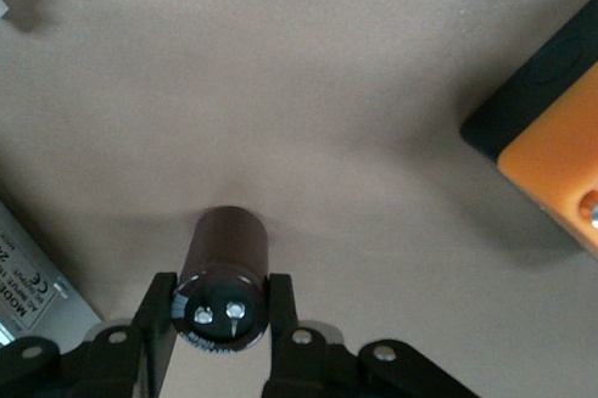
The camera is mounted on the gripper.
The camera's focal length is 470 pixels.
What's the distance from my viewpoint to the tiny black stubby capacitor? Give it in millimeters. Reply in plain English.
The z-distance from the camera to the tiny black stubby capacitor is 136 mm.
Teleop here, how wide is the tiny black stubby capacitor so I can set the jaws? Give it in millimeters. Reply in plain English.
Edge to edge, the tiny black stubby capacitor spans 25 mm.
